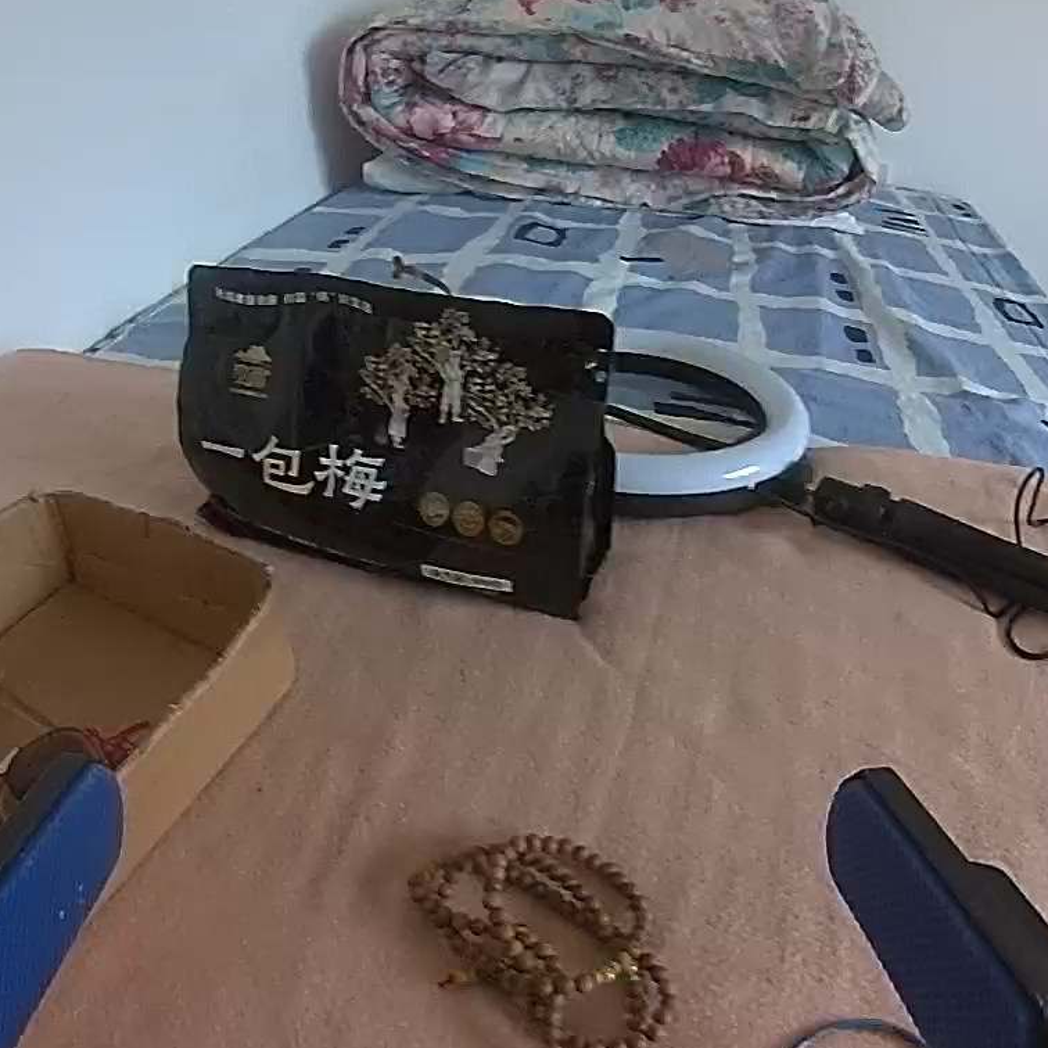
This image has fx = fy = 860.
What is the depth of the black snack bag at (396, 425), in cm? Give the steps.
Real size ~ 14.3 cm
Edges: (377, 569), (415, 290)
Size in the image = sqrt((415 - 377)**2 + (569 - 290)**2) = 282 px
Depth = focal length * real size / size in the image = 860 * 14.3 / 282 = 43.6 cm
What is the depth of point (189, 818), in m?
0.322
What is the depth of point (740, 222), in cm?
103.8
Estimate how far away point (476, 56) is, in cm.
100.4
